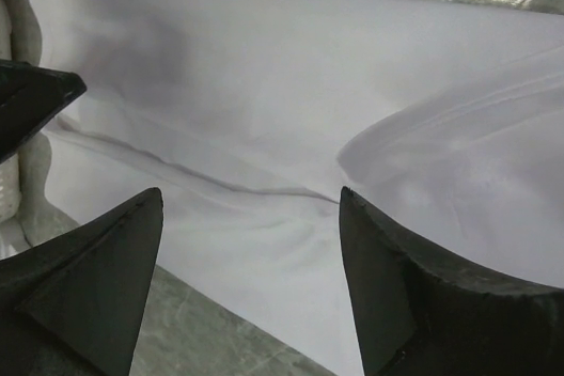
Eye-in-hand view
jaw tip to the white cloth at column 228, row 95 distance (centimeters) = 13.0
